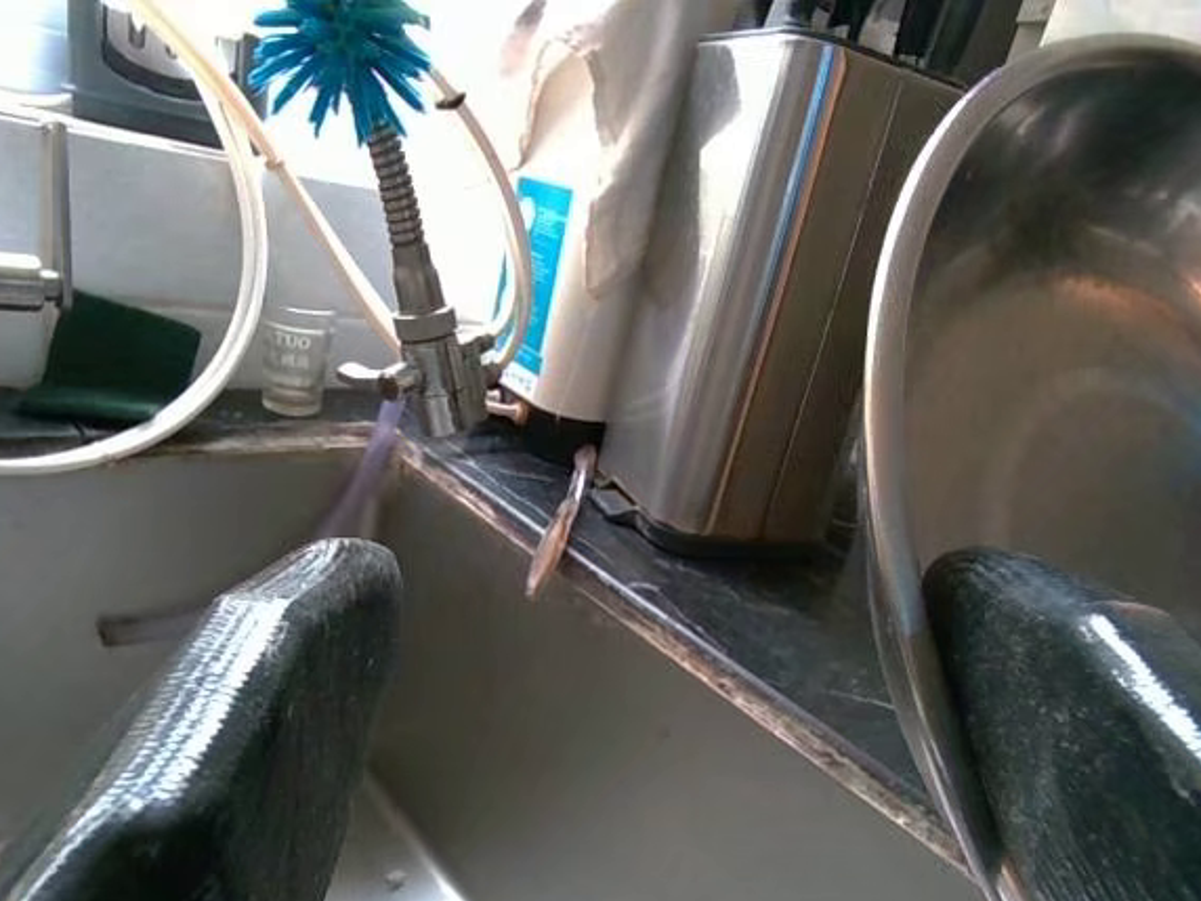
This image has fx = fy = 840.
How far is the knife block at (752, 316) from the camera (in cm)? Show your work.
True size ≈ 23.1 cm
Endpoints: (683, 542), (837, 42)
Size in pixels = √((837 − 683)² + (542 − 42)²) = 523 px
Distance from the camera = focal length × true size / size in pixels = 840 × 23.1 / 523 = 37.1 cm
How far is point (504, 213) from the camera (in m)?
0.40
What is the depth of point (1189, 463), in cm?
16.7
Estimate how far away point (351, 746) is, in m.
0.09
